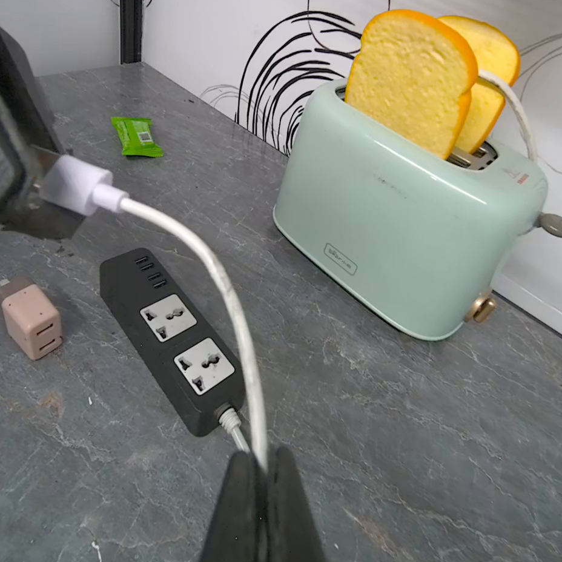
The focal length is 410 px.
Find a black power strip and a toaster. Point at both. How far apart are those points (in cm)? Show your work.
Black power strip: at (192, 364), depth ≈ 30.1 cm
Toaster: at (410, 225), depth ≈ 34.3 cm
Difference in the image plane ≈ 20.2 cm
Depth difference = 34.3 - 30.1 = 4.2 cm
Straight-line distance = sqrt(difference in the image plane^2 + depth difference^2) = sqrt(20.2^2 + 4.2^2) = 20.6 cm
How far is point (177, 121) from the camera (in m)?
0.63
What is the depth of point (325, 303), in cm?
41.7
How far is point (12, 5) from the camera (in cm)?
62.3
